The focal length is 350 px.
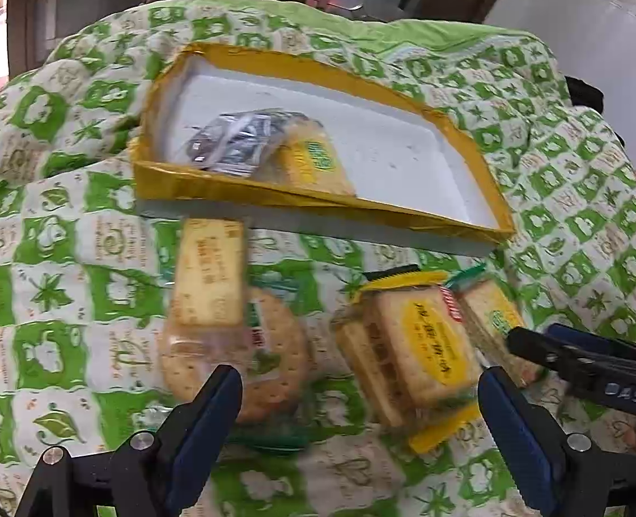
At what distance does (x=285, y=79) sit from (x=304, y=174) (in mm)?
145

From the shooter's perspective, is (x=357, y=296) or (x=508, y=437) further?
(x=357, y=296)

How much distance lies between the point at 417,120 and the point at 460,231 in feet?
0.624

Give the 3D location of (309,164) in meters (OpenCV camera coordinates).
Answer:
(-0.007, -0.069, 0.248)

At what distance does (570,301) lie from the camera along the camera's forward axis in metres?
0.274

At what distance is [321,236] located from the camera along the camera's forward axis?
0.761 ft

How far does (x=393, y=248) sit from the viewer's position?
0.843 feet

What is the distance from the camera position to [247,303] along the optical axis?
0.560ft

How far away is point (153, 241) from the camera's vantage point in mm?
192

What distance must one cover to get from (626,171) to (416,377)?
0.351 m

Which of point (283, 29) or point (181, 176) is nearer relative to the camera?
point (181, 176)

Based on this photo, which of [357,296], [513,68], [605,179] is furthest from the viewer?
[513,68]

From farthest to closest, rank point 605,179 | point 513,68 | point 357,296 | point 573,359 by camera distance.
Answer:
point 513,68 > point 605,179 > point 357,296 > point 573,359

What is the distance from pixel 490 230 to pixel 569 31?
100.1 cm

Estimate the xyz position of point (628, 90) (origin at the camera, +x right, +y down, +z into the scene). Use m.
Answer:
(0.769, -0.450, 0.537)

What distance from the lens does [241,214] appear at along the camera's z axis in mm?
205

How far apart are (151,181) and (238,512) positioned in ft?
0.566

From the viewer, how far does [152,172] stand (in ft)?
0.552

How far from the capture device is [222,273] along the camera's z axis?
17.2cm

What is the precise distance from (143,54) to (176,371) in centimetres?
25.6

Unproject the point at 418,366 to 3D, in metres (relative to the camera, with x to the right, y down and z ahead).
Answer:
(0.053, 0.058, 0.175)

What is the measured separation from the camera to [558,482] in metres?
0.050
